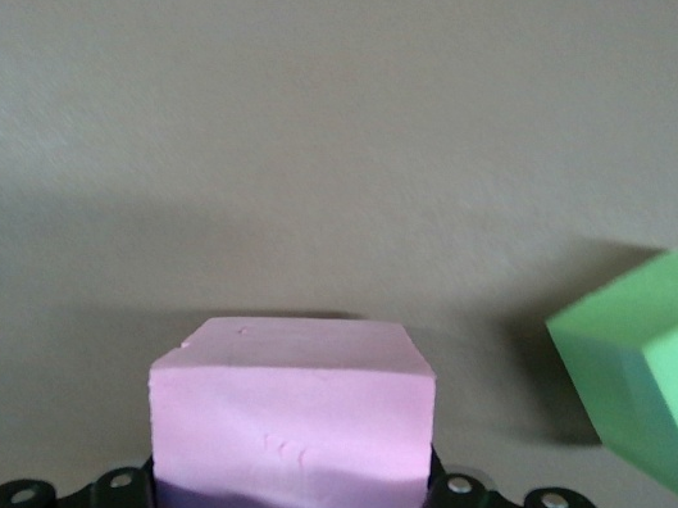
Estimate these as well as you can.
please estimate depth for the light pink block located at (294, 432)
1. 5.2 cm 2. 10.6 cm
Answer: 2.
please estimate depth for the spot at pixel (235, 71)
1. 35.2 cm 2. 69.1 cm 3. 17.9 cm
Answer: 3.
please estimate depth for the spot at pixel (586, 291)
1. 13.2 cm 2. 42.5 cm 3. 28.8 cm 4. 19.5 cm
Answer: 4.
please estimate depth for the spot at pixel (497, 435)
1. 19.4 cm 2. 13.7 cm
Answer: 1.
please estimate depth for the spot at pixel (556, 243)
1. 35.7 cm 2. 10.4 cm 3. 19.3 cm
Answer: 3.
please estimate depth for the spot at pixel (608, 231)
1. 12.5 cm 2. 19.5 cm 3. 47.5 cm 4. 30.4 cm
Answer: 2.
